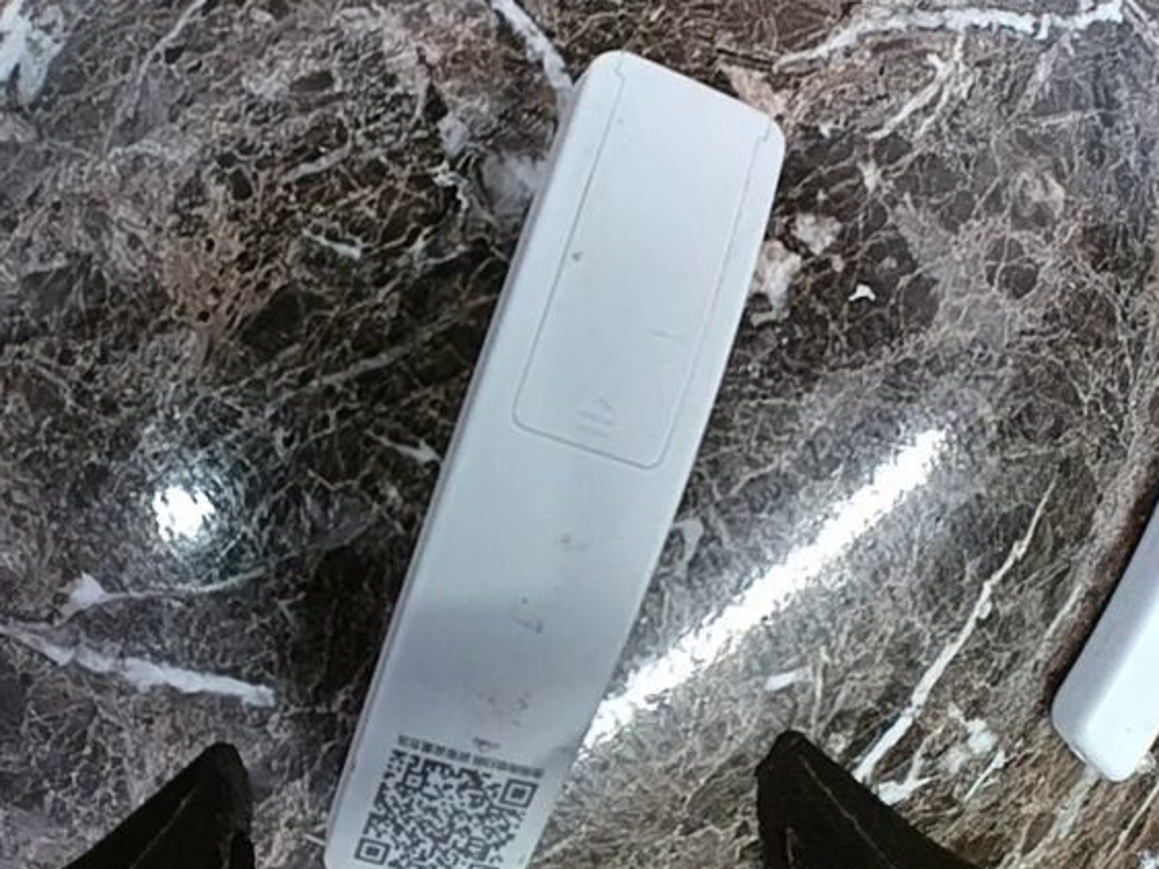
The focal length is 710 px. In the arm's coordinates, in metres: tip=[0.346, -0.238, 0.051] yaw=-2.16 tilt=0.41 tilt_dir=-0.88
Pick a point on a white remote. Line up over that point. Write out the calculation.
White remote: at (602, 363)
Where the gripper would land: (498, 744)
Offset right in the image ≈ 0.015 m
Offset up in the image ≈ 0.060 m
Image right, in the arm's axes = (cos(yaw), sin(yaw)) = (cos(-2.16), sin(-2.16)) = (-0.556, -0.831)
Image up, in the arm's axes = (-sin(yaw), cos(yaw)) = (0.831, -0.556)
Move = offset right × image right + offset up × image up = 0.015 × (-0.556, -0.831) + 0.060 × (0.831, -0.556) = (0.042, -0.046) m
Target = tip + move = (0.346, -0.238) + (0.042, -0.046) = (0.388, -0.284) m
Length of the move = √(0.042² + (-0.046)²) = 0.062 m
Lined up already (within 0.02 m)? 0.062 ≥ 0.02, so no
